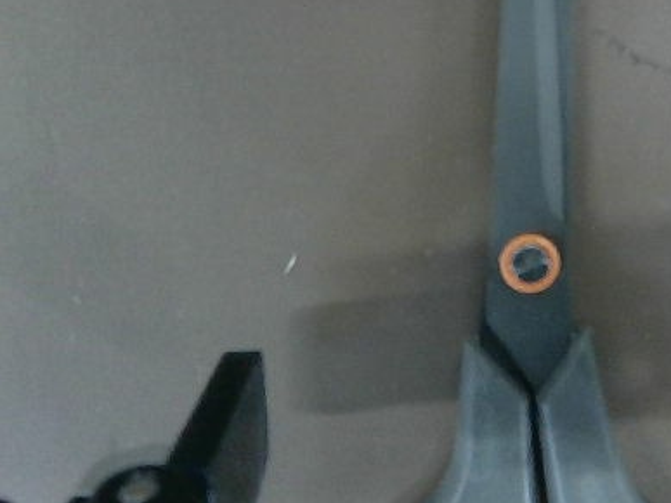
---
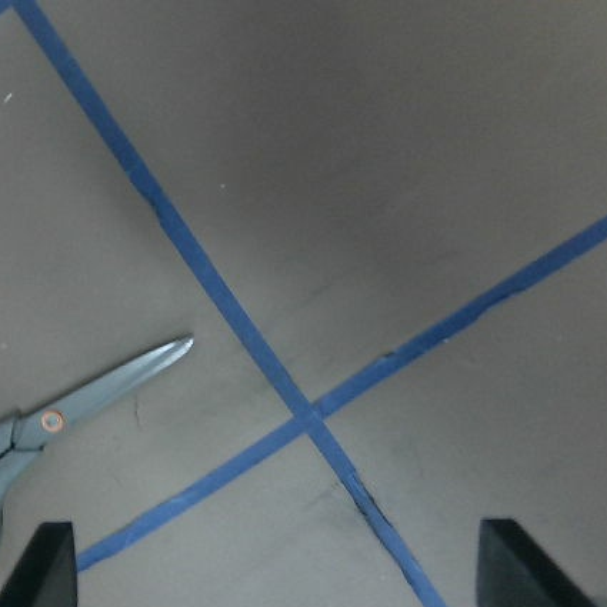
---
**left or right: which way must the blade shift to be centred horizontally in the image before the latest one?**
left

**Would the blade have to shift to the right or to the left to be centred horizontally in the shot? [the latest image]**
right

